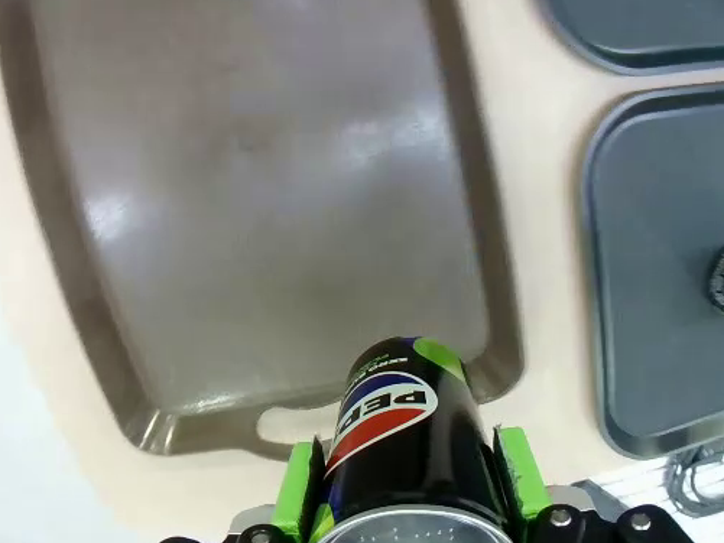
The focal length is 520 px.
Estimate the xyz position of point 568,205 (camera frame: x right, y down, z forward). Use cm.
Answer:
(12.7, -4.3, 30.5)

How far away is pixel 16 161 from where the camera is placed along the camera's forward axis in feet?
1.034

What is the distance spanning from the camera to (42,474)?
404 millimetres

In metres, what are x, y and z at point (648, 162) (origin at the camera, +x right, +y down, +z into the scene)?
(0.178, -0.072, 0.289)

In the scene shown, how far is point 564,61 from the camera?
279 mm

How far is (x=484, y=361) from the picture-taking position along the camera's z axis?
332 millimetres

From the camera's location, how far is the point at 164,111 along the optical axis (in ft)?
0.984

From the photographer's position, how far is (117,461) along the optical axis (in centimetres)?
38.9

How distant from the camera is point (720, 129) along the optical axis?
277mm

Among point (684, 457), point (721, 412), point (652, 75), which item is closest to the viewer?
point (652, 75)

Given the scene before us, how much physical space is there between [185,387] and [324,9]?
10.64 inches

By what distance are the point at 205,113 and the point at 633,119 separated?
260 mm

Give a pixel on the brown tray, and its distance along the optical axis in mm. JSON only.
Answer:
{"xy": [266, 185], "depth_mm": 311}

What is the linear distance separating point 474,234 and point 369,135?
87 millimetres

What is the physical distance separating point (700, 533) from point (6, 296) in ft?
2.912

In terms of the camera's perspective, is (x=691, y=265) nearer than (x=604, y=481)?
Yes

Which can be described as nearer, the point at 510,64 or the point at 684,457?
the point at 510,64

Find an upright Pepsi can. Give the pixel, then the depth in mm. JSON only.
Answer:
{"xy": [399, 415], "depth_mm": 128}

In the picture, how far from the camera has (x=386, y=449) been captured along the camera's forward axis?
113 millimetres
